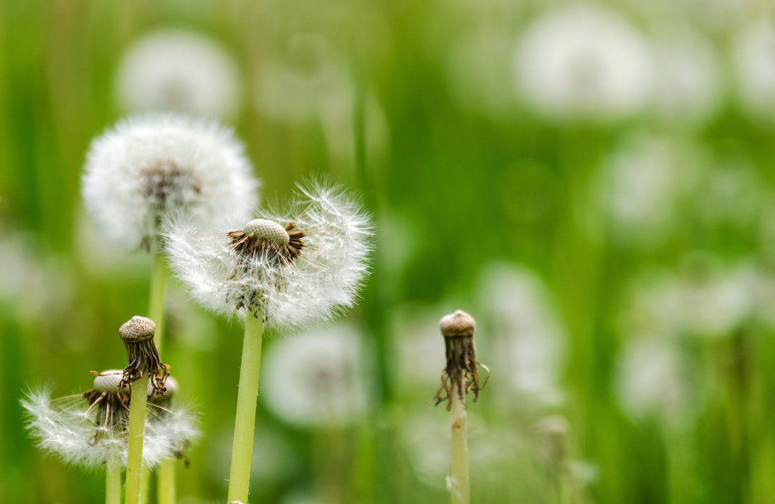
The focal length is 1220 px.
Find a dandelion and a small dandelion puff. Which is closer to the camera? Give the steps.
Dandelion: at (163, 175), depth ≈ 32.1 cm
Small dandelion puff: at (276, 259), depth ≈ 25.3 cm
Depths: 25.3 < 32.1
Answer: small dandelion puff
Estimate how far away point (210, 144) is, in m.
0.326
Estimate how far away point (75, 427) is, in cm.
26.4
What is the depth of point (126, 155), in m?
0.325
